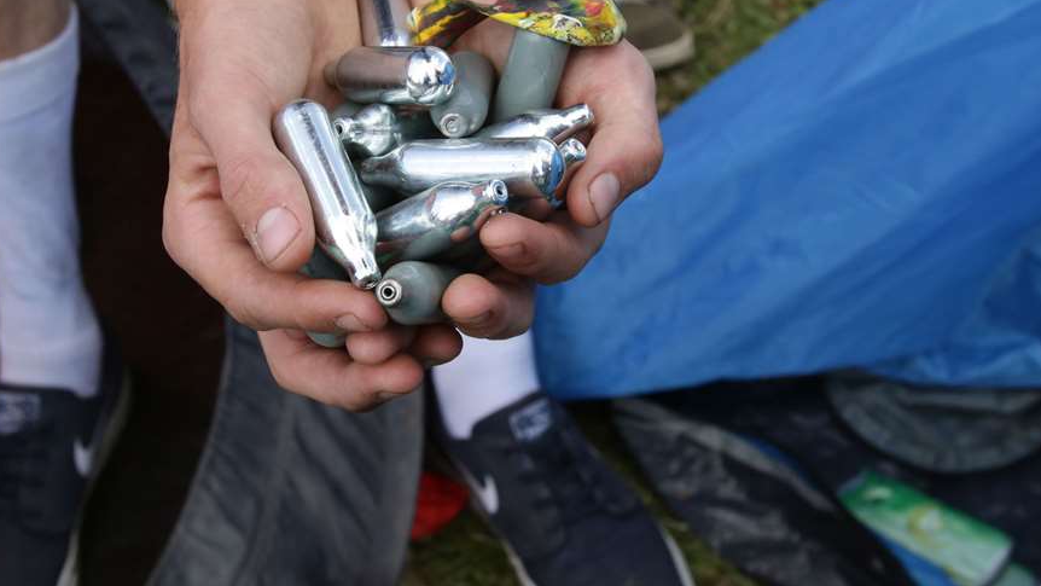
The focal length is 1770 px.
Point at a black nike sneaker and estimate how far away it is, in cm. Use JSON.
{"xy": [15, 528], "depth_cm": 110.8}
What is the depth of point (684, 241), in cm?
113.1
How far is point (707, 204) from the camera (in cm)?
111.8
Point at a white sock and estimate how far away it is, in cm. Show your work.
Location: (24, 204)
Edges: (1, 62), (58, 388)
Apparent span = √((58 − 1)² + (388 − 62)²) = 331 px
Actual span ≈ 20.2 cm
Distance = focal length × actual span / apparent span = 1770 × 20.2 / 331 = 108.0 cm
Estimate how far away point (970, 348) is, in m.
1.173
